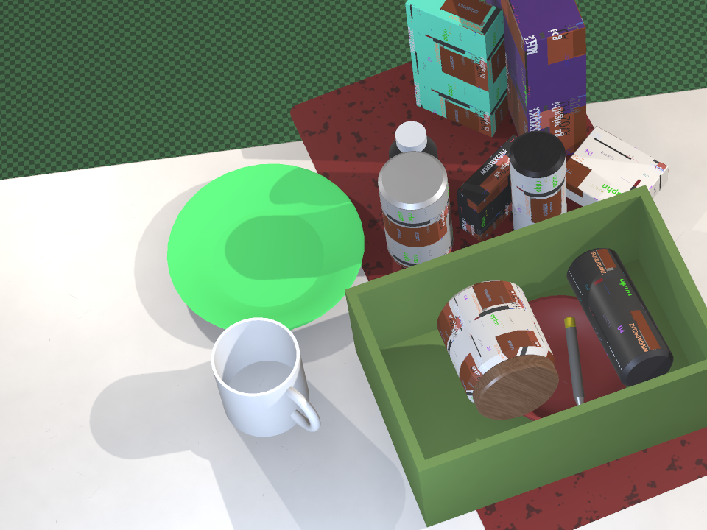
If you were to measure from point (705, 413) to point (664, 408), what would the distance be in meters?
0.057

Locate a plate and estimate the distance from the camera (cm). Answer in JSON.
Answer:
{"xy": [266, 246], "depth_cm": 236.3}

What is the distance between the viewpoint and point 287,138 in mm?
3558

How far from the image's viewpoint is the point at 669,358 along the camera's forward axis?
7.122 feet

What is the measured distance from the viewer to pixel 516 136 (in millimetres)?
2325

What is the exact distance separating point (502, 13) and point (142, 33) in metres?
1.484

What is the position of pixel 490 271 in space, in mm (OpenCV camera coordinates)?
(129, 7, 2241)

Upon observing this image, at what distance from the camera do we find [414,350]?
2290 mm

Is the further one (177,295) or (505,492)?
(177,295)

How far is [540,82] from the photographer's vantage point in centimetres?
226.8

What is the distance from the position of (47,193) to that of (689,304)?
0.677m

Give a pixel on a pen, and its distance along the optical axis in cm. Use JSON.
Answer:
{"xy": [574, 360], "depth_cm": 221.4}

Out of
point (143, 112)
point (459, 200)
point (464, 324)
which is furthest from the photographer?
point (143, 112)

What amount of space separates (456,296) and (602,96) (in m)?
1.419

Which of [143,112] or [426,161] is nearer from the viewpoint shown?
[426,161]

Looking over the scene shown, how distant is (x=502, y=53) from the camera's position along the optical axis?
2327 millimetres

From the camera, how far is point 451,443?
7.337 feet

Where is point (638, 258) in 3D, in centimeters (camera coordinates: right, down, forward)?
(27.8, -0.7, 231.6)

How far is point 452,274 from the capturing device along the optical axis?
2.222 metres
